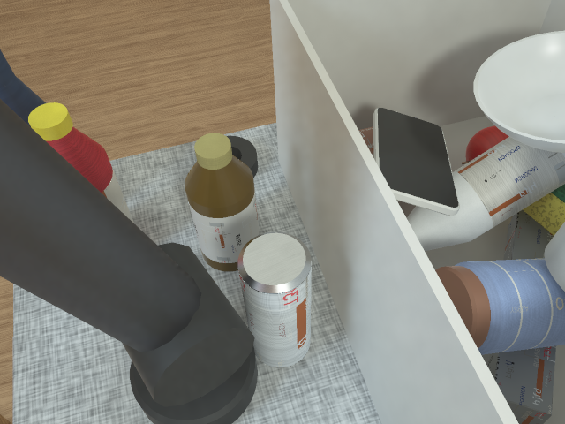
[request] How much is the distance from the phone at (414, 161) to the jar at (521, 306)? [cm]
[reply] 15.8 centimeters
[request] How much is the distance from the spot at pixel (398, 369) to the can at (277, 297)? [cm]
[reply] 9.4 centimeters
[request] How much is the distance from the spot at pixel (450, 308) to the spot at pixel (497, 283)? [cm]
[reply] 12.2 centimeters
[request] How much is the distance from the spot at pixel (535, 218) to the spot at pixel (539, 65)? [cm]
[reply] 13.7 centimeters
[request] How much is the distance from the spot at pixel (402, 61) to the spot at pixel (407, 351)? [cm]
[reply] 33.6 centimeters
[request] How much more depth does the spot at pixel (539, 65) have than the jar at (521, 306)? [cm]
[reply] 10.5 centimeters
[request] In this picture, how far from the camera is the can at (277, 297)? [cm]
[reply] 38.7 centimeters
